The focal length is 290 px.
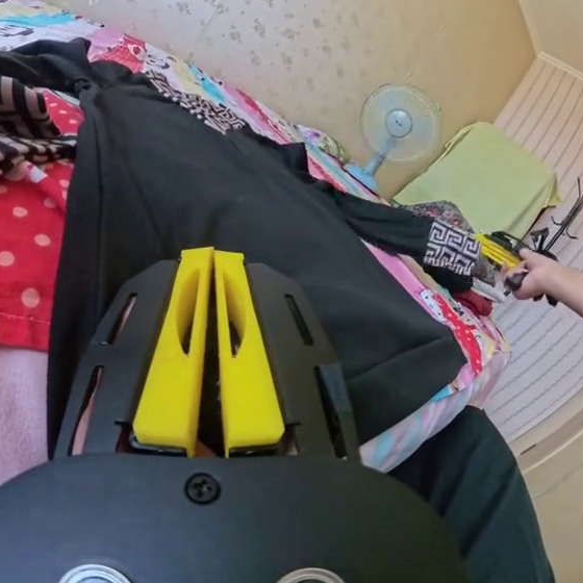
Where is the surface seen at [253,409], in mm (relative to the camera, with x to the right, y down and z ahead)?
(-8, 29, 70)

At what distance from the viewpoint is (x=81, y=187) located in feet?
0.42

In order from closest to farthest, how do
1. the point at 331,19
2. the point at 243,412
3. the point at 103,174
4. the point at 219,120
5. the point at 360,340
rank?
the point at 243,412 → the point at 103,174 → the point at 360,340 → the point at 219,120 → the point at 331,19

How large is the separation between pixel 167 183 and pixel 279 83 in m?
1.71

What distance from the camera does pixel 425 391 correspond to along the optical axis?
0.904ft

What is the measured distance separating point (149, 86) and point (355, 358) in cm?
54.3

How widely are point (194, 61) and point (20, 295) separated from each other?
1693 millimetres

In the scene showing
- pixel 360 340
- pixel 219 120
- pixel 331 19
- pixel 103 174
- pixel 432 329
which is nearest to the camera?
pixel 103 174

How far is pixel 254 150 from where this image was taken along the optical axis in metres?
0.52

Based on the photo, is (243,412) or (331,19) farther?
(331,19)

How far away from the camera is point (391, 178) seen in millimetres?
2397

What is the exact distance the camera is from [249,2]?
1.06m

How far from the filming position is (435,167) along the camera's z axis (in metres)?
2.41

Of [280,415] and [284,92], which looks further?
[284,92]

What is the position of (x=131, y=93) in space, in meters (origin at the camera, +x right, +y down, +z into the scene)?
(-0.235, -0.313, 0.344)

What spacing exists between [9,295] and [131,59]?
974 millimetres

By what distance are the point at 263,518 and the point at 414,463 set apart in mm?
507

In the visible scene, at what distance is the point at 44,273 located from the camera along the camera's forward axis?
0.10 meters

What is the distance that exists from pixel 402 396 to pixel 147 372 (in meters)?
0.22

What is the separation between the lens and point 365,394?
200mm

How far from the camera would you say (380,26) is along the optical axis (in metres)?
1.39

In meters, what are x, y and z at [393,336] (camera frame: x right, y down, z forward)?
(0.092, 0.041, 0.263)
